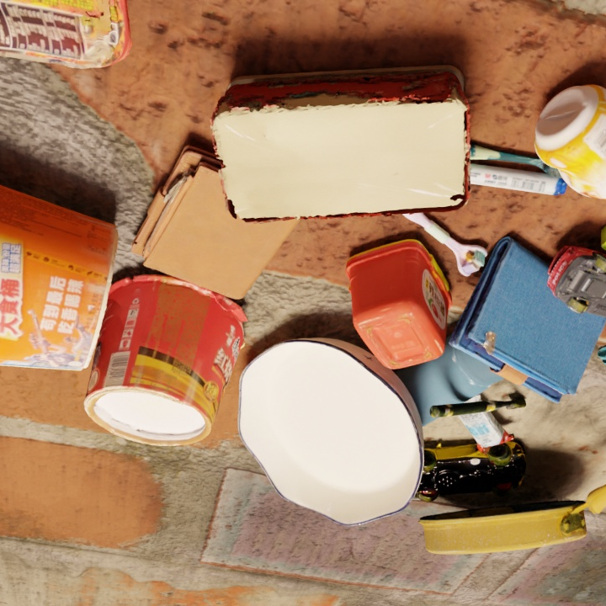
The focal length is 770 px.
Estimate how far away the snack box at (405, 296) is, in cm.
66.1
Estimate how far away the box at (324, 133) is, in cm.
52.3
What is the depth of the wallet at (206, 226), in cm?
62.7
